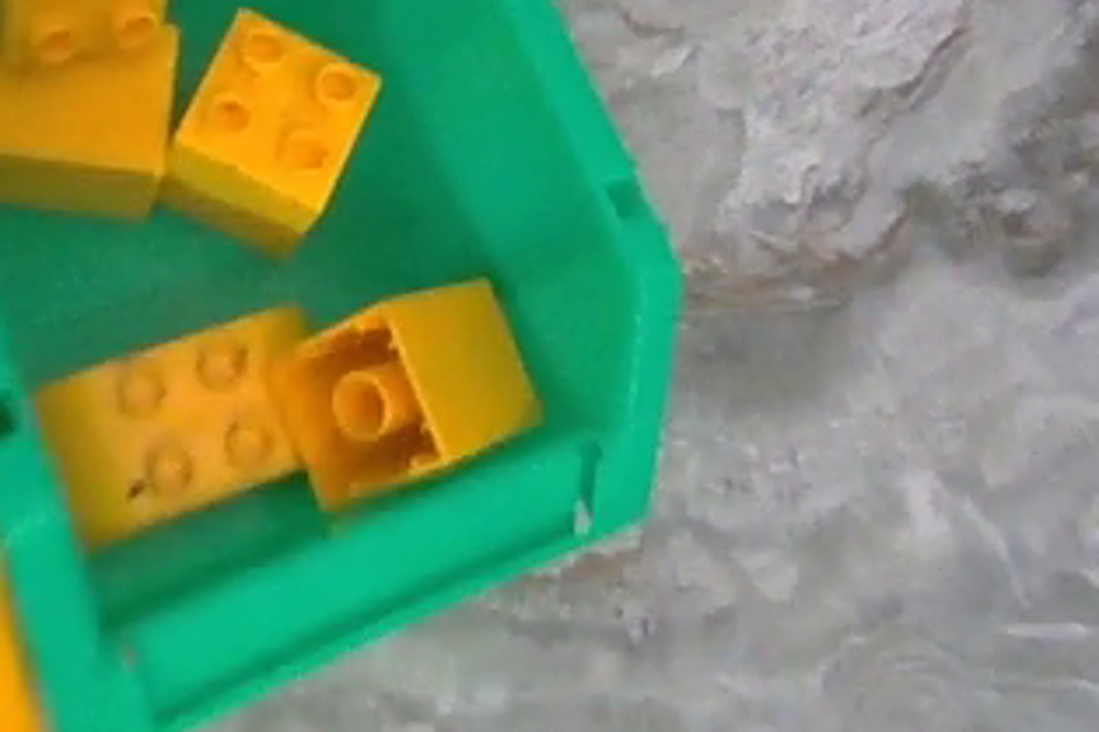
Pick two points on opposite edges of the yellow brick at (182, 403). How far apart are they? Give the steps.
Physical size ≈ 3.2 cm
Edge pixels: (163, 344), (216, 504)
Apparent size = √((216 - 163)² + (504 - 344)²) = 169 px
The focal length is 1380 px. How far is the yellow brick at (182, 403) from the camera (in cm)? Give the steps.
Distance from the camera = focal length × physical size / apparent size = 1380 × 3.2 / 169 = 26.1 cm
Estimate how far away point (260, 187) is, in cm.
26.6
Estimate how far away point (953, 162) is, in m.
0.37
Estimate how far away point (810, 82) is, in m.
0.36
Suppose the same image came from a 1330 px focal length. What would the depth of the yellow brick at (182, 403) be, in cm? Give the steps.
Distance from the camera = focal length × physical size / apparent size = 1330 × 3.2 / 169 = 25.2 cm
